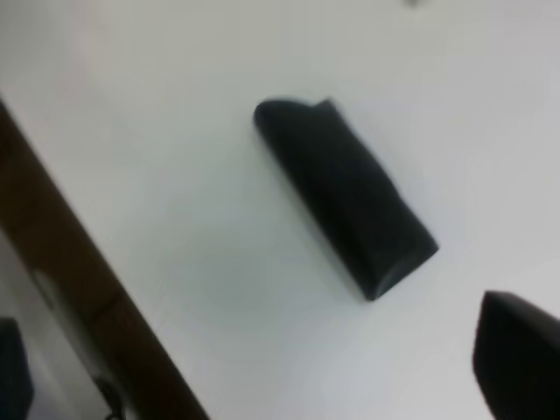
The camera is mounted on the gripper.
Measured from the camera, is point <199, 49> farther than point <155, 288>? Return a boolean.
True
Find the distance between point <522, 271> and the camera. Answer in centimetres. Leave out the unit.
38.0
Estimate how far point <491, 112> lies from point <373, 102> in the physical scene. Answer in centimetres. Leave out the unit.
9.4
